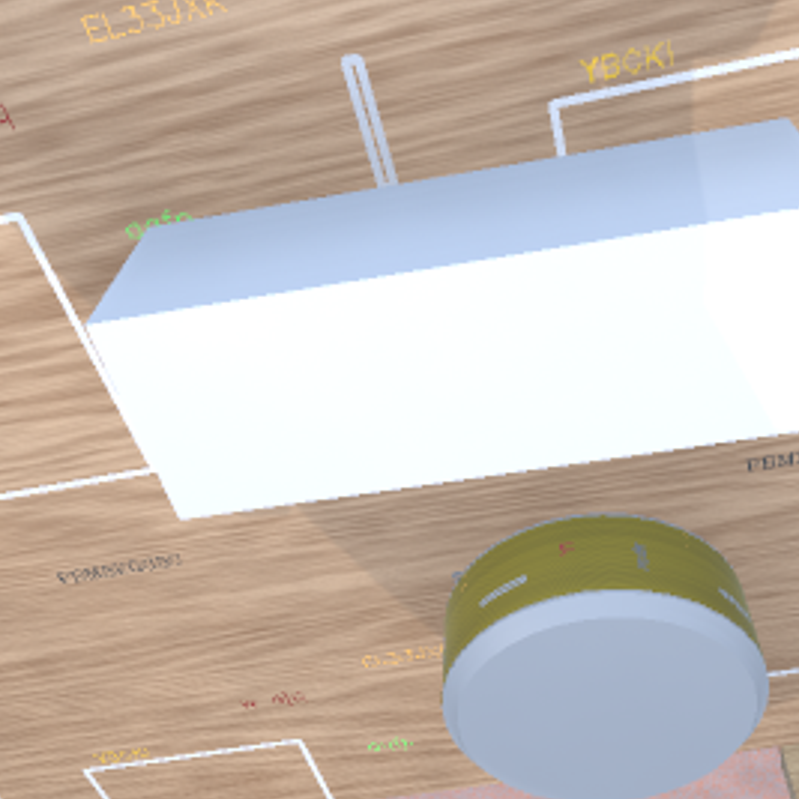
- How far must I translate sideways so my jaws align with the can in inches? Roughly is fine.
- Something like 1 in right.
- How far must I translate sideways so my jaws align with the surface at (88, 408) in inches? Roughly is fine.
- Something like 4 in left.
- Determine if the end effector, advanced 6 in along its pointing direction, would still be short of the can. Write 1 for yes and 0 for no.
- 0
